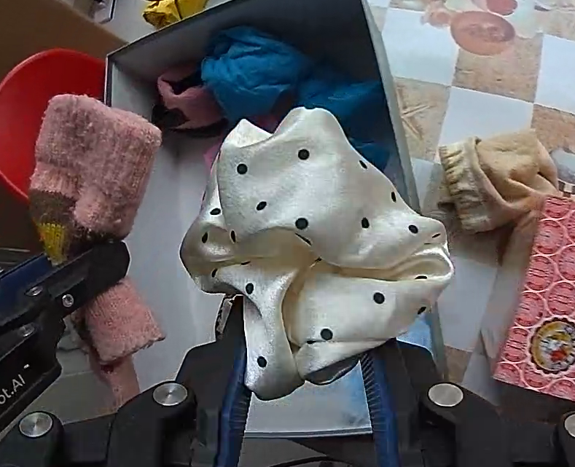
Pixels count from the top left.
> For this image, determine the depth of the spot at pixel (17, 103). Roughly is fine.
The camera sees the spot at pixel (17, 103) at a depth of 24 inches.
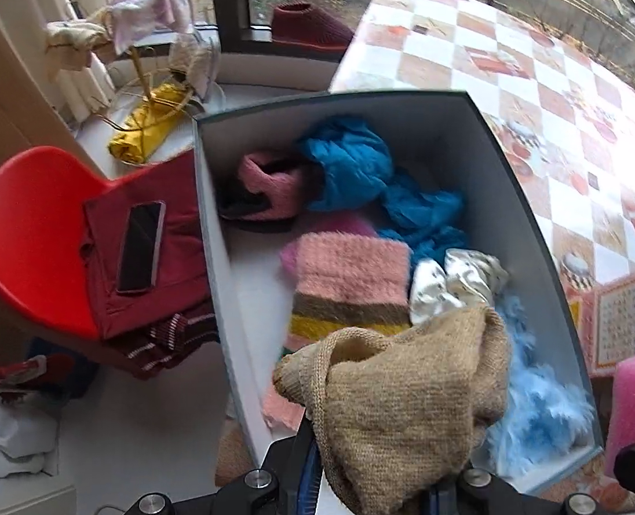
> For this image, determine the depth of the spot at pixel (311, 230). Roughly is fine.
The camera sees the spot at pixel (311, 230) at a depth of 11 inches.
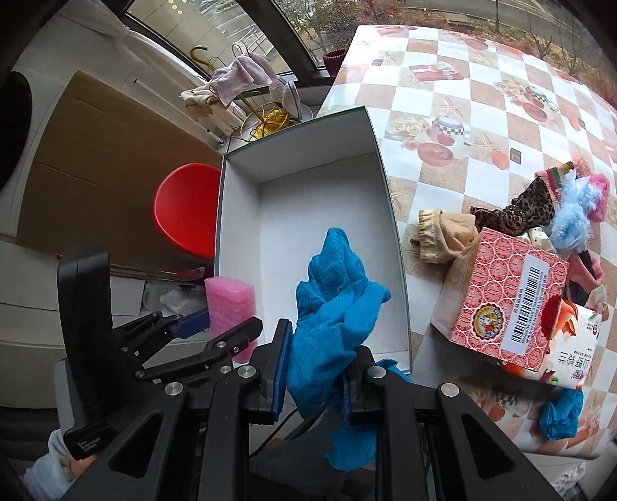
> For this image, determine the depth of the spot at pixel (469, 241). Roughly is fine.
The camera sees the spot at pixel (469, 241) at a depth of 9 inches.
